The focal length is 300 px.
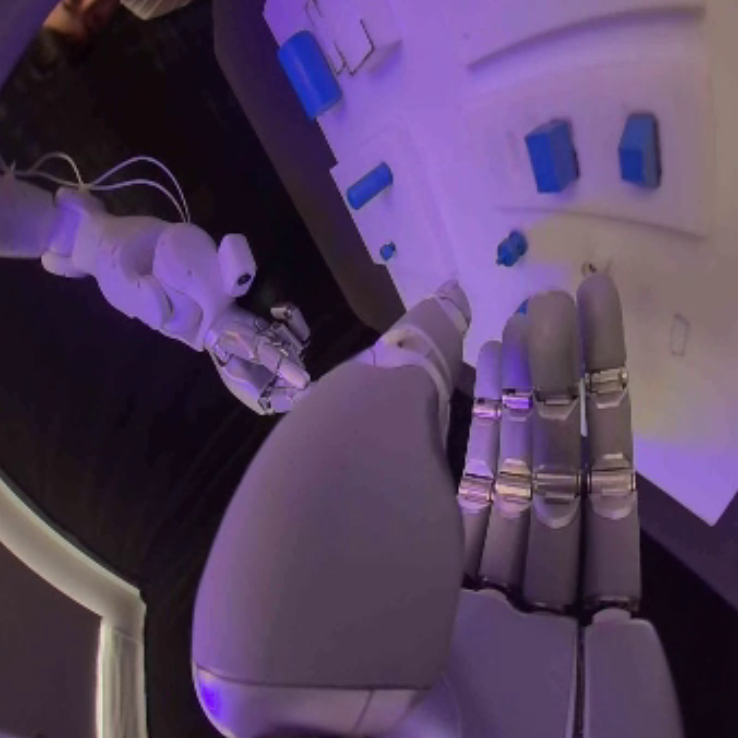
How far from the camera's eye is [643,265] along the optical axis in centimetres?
9.4

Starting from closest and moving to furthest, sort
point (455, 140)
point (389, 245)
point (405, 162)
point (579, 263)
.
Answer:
point (579, 263) → point (455, 140) → point (405, 162) → point (389, 245)

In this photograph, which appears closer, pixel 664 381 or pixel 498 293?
pixel 664 381

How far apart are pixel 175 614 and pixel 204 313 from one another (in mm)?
1303

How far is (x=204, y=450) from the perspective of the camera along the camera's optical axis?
4.237ft

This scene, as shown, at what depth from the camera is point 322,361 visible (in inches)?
46.49

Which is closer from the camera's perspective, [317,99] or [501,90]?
[501,90]

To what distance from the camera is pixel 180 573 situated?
111.4cm

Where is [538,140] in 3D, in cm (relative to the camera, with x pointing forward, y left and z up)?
(9.2, -6.1, 7.3)

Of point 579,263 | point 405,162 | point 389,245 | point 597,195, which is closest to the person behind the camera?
point 597,195

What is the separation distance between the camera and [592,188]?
3.76 inches

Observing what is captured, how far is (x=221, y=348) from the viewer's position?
1.045 ft

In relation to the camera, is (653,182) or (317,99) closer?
(653,182)

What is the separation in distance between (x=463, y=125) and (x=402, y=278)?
19.9cm

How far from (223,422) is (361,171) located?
128.0 centimetres

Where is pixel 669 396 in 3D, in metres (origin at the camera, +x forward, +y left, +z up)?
(0.109, -0.163, -0.007)

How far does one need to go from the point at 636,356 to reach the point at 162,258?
42.0cm

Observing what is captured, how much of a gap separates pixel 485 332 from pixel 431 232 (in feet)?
0.298

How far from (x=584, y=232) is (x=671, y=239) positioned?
0.044m

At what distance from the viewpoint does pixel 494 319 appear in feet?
0.777

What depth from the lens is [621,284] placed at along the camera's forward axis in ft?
0.362

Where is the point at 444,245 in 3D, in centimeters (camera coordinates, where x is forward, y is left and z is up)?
(23.2, -5.9, 8.2)

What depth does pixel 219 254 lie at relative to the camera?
1.063ft
